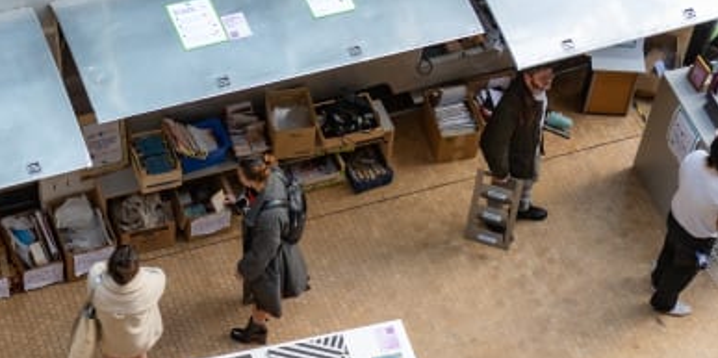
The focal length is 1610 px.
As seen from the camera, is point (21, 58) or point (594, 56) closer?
point (21, 58)

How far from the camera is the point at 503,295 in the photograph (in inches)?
459

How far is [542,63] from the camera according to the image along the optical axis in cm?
1101

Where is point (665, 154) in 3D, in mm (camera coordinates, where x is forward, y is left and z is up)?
(12060, -2233, 173)

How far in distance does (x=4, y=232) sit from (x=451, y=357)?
327cm

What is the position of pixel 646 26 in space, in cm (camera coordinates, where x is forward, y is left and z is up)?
(1112, -193, 102)

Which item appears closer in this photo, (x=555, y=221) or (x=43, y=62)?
(x=43, y=62)

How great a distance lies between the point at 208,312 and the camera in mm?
11341

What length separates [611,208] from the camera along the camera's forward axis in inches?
485

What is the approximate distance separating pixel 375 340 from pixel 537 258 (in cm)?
180

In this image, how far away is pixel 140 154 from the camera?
11499 mm

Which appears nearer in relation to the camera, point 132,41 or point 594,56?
point 132,41

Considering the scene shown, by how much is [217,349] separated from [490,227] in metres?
2.24

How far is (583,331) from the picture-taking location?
1149cm

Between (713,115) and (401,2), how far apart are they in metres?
2.37

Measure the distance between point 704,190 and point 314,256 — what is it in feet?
9.27

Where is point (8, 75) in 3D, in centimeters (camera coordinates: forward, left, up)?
(1016, 223, 66)

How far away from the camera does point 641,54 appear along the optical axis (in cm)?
1272

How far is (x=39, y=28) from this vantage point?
409 inches

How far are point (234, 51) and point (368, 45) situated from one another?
89 cm

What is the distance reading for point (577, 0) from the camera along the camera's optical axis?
11.1 m
